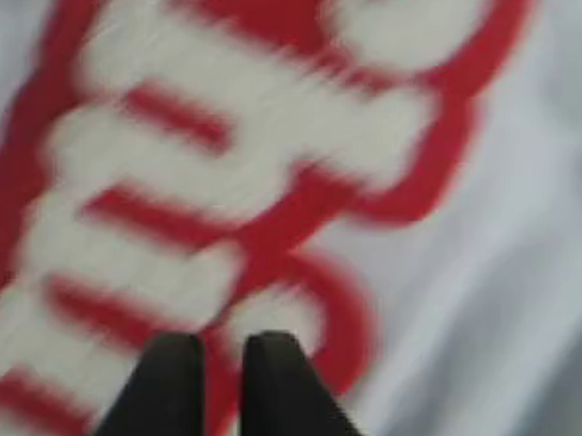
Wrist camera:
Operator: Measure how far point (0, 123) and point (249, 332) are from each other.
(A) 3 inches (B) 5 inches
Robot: A
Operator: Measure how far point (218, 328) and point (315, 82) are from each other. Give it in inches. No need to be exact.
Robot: 2 inches.
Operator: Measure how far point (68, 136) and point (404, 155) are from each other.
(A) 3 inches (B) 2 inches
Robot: A
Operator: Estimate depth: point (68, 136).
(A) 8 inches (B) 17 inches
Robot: A
